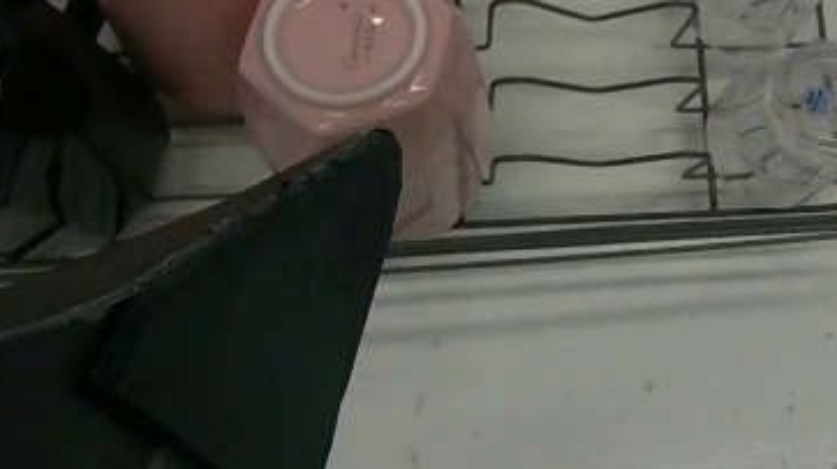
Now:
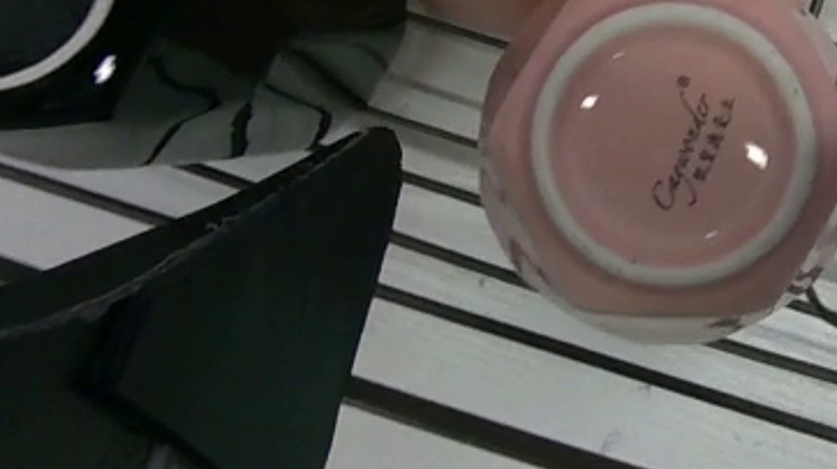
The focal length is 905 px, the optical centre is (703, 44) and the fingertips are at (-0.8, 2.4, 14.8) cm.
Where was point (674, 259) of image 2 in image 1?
[362, 87]
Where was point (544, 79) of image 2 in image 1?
[264, 28]
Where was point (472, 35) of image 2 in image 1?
[220, 136]
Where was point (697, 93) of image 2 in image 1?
[353, 9]
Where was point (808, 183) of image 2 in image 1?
[425, 35]
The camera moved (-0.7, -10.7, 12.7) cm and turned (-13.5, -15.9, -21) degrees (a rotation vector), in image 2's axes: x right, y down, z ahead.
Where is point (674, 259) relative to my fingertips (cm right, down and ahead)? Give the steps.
In image 1: (362, 87)
Lens distortion: small
Corrected for the turn = (362, 87) rotated by (13.5, 15.9, 21) degrees = (663, -198)
Disparity in y = -198 − 259 = -457 px
Pixels from centre = -198 − 44 = -242 px
Depth = (focal length × move down − pixels from centre × move ahead) ÷ disparity = (905 × (-10.7) − (-242) × 12.7) ÷ (-457) = (-9683.5 − (-3073.4)) ÷ (-457) = -6610.1 ÷ (-457) = 14.5 cm
Right of the camera = (x − centre x) × depth ÷ focal length = (674 − 703) × 14.5 ÷ 905 = -0.5 cm
Down from the camera = (y − centre y) × depth ÷ focal length = (259 − 44) × 14.5 ÷ 905 = 3.4 cm
Offset = (right, down, depth) − fingertips = (-0.5, 3.4, 14.5) − (-0.8, 2.4, 14.8) = (0.3, 1.0, -0.3) cm
Would the fingertips close on that exact spot? yes
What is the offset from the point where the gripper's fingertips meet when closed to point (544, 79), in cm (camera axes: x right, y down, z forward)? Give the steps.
In image 1: (264, 28)
Lens distortion: small
Corrected for the turn = (264, 28) rotated by (13.5, 15.9, 21) degrees = (597, -285)
Disparity in y = -285 − 79 = -364 px
Pixels from centre = -285 − 44 = -329 px
Depth = (focal length × move down − pixels from centre × move ahead) ÷ disparity = (905 × (-10.7) − (-329) × 12.7) ÷ (-364) = (-9683.5 − (-4178.3)) ÷ (-364) = -5505.2 ÷ (-364) = 15.1 cm
Right of the camera = (x − centre x) × depth ÷ focal length = (544 − 703) × 15.1 ÷ 905 = -2.7 cm
Down from the camera = (y − centre y) × depth ÷ focal length = (79 − 44) × 15.1 ÷ 905 = 0.6 cm
Offset = (right, down, depth) − fingertips = (-2.7, 0.6, 15.1) − (-0.8, 2.4, 14.8) = (-1.9, -1.8, 0.3) cm
Would the fingertips close on that exact spot? no
